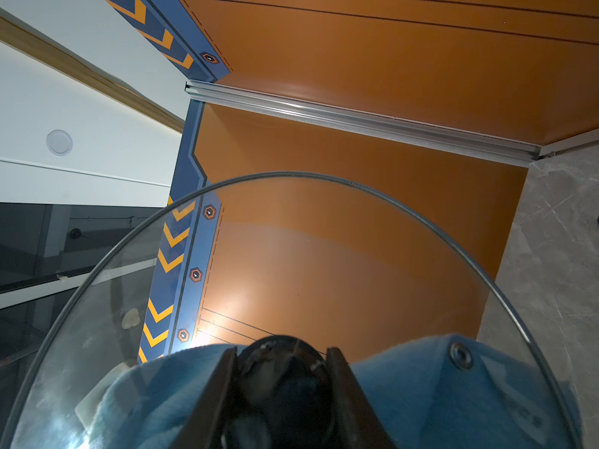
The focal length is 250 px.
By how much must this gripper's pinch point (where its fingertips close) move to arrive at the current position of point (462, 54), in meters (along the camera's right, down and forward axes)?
(0.251, -0.288, 0.297)

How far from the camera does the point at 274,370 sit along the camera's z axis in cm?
7.6

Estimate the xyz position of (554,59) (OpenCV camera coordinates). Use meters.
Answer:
(0.348, -0.212, 0.367)

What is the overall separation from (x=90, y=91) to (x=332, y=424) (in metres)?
2.015

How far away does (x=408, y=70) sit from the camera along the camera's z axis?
460mm

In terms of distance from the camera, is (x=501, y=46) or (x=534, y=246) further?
(x=534, y=246)

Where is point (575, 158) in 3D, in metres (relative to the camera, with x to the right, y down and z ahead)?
(0.508, -0.115, 0.501)

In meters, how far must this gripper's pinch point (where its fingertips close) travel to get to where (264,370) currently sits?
0.021

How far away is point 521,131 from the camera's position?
1.906 feet

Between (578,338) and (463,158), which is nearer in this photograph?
(578,338)

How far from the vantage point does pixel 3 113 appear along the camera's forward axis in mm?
1085

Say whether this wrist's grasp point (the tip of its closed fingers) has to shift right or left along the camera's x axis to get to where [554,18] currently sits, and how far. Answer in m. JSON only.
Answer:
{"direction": "right", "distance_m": 0.299}

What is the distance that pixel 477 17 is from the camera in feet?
1.073

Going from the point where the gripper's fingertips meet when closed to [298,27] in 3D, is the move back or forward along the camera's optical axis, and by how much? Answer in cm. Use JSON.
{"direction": "forward", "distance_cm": 31.8}

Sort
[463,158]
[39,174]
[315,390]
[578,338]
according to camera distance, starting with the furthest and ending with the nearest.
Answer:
1. [39,174]
2. [463,158]
3. [578,338]
4. [315,390]

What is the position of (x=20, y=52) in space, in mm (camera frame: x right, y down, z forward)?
(-1312, -753, 1073)

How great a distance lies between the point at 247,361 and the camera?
0.082 m

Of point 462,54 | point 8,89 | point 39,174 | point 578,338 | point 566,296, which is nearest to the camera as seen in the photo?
point 462,54

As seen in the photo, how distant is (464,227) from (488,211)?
6.7 centimetres

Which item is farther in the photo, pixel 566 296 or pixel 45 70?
pixel 45 70

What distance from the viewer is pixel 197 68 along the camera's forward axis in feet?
2.162

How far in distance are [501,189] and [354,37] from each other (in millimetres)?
530

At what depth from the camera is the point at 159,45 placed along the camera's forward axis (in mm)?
582

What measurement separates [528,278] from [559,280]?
6.8cm

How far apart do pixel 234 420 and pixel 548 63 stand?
0.545m

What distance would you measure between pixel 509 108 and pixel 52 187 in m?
2.072

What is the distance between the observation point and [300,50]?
0.474 meters
